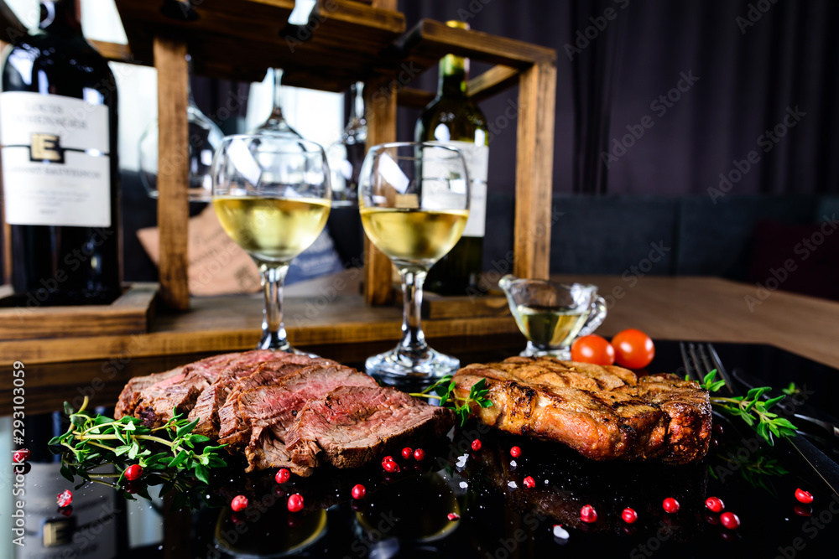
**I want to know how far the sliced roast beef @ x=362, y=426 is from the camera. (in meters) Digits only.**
0.328

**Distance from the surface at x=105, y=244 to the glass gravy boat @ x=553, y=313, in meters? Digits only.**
0.358

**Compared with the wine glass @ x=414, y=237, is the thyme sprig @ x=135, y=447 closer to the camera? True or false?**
true

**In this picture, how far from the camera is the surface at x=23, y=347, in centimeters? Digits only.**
44.3

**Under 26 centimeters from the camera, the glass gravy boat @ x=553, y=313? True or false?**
false

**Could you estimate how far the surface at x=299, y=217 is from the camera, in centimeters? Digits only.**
45.9

